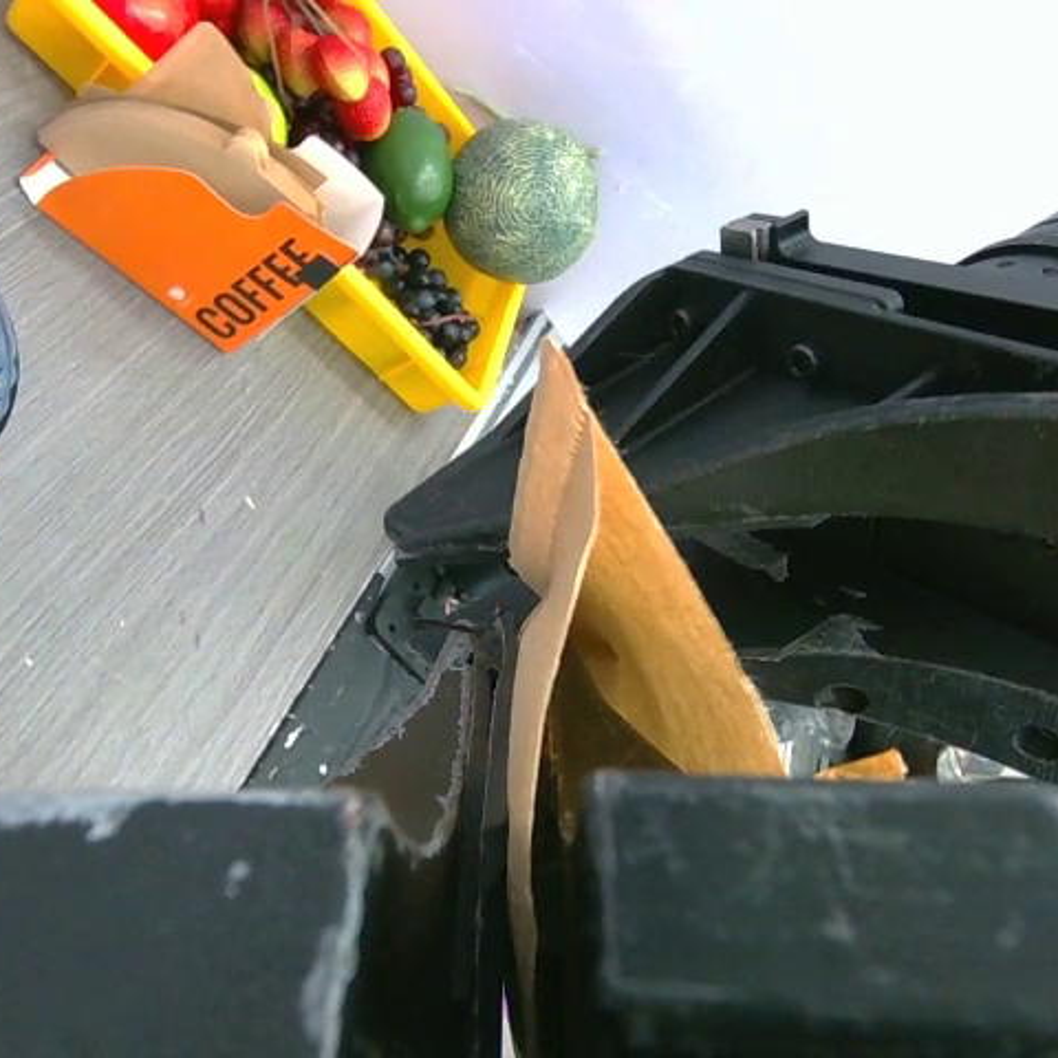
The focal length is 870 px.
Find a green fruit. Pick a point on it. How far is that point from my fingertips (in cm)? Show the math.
Where the fingertips would meet: pixel (513, 639), depth ≈ 14.9 cm
Green fruit: pixel (523, 208), depth ≈ 61.6 cm
Forward = object depth - fingertip depth = 61.6 - 14.9 = 46.7 cm
Right of the fingertips ≈ -0.4 cm
Down from the fingertips ≈ -25.0 cm
Straight-line distance = √(forward² + right² + down²) = √(46.7² + (-0.4)² + (-25.0)²) = 53.0 cm
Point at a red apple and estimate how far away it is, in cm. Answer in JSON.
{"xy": [150, 38], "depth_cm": 47.3}
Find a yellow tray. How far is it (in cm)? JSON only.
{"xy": [78, 42], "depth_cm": 46.6}
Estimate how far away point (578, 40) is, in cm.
67.2
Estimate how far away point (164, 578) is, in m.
0.468
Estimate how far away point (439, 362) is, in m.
0.601
